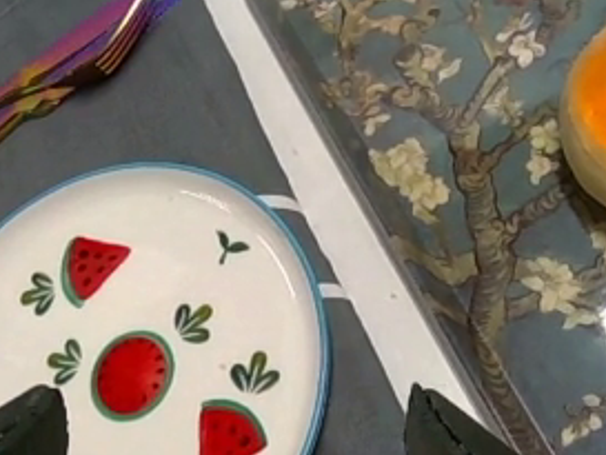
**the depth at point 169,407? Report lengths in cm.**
Roughly 36.0 centimeters.

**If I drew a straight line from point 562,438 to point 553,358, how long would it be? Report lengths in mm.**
It comes to 30 millimeters.

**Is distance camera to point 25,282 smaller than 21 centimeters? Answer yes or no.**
no

